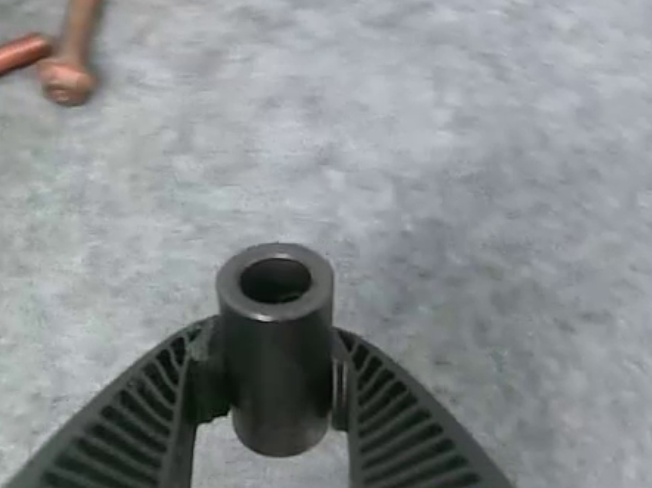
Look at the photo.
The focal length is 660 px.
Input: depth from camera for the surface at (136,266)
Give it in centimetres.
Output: 23.0
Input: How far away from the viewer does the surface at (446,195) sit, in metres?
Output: 0.247
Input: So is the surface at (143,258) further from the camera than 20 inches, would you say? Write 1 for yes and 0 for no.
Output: 0
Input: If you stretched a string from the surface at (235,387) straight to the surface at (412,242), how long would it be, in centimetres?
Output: 13.2
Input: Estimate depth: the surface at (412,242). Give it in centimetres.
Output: 24.1
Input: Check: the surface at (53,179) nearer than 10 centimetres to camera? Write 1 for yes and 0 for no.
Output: 0
